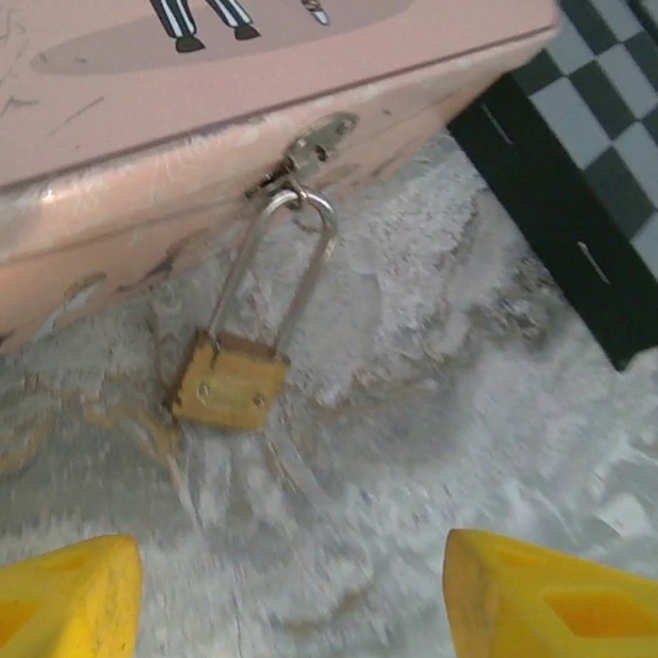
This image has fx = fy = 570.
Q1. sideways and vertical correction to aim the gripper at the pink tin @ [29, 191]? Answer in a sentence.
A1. To aim the arm at the pink tin @ [29, 191], jog it 4.0 cm to the left and 5.6 cm up.

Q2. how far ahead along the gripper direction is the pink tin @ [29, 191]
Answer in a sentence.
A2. The remaining forward travel before the fingers are even with the pink tin @ [29, 191] is 1.8 cm.

